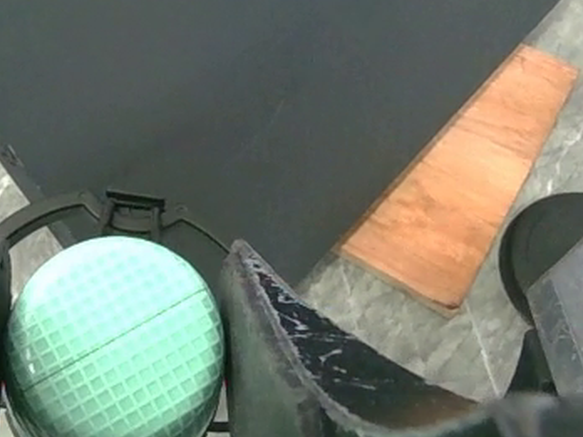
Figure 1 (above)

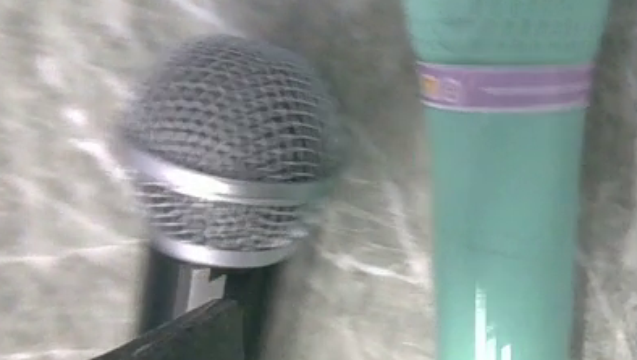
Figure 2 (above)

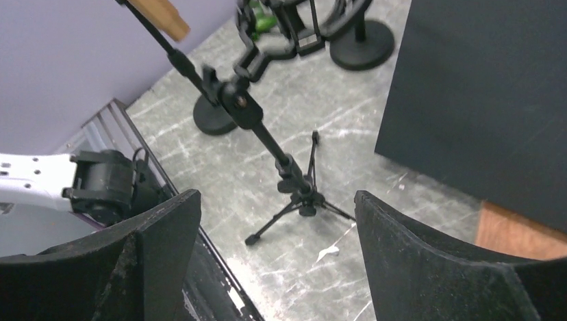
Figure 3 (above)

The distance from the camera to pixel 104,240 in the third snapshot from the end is 4.8 inches.
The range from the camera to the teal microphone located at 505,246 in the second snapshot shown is 5.9 inches.
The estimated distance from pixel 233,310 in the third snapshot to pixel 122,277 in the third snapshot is 14.4 inches.
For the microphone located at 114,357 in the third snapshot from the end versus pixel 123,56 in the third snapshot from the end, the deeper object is pixel 123,56 in the third snapshot from the end.
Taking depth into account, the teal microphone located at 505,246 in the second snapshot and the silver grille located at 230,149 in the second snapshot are 2.4 inches apart.
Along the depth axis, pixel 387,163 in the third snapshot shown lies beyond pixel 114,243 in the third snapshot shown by 13.5 inches.
